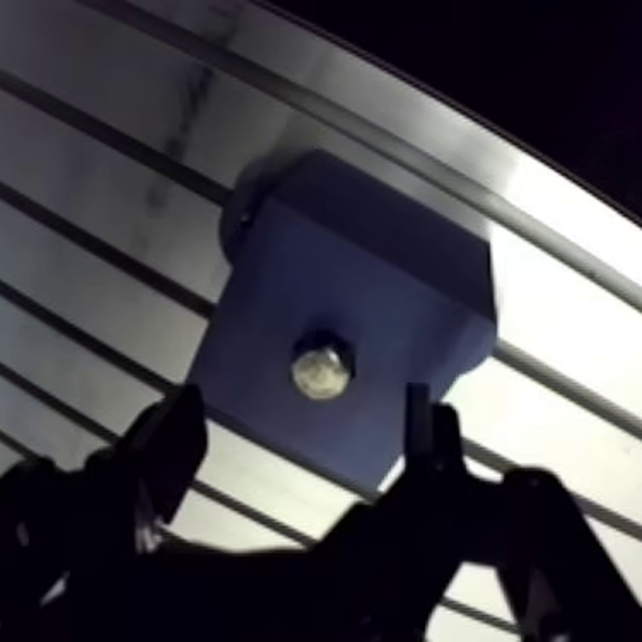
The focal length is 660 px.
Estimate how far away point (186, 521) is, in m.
0.335
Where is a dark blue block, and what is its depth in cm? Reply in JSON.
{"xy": [359, 268], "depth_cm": 18.4}
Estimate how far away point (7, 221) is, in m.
0.260
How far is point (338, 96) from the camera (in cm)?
22.7
